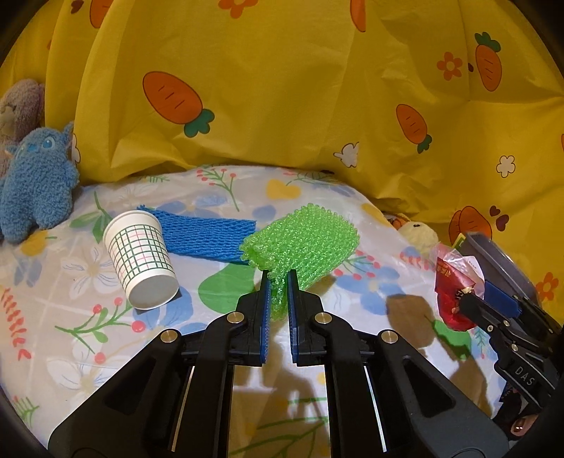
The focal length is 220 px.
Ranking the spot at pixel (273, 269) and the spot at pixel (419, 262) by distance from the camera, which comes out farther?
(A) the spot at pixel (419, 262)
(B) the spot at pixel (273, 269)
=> A
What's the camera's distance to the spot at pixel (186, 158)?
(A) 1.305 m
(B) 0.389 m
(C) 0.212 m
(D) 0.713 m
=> B
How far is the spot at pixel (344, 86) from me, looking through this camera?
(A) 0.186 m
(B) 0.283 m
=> B
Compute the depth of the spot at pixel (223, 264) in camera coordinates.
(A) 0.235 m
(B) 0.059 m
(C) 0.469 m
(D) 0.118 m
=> A
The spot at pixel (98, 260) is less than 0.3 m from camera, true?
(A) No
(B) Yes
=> B
